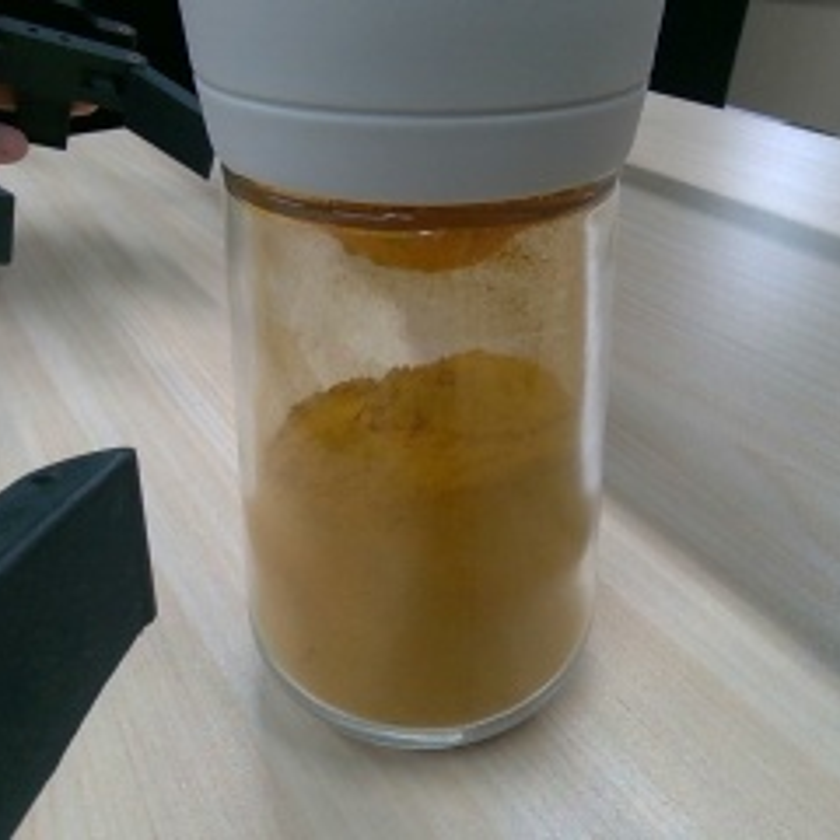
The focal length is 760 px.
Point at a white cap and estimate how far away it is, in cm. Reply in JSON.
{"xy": [425, 68], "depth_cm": 9.1}
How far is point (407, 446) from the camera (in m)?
0.12
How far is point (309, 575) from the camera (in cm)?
13.7
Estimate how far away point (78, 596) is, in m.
0.08
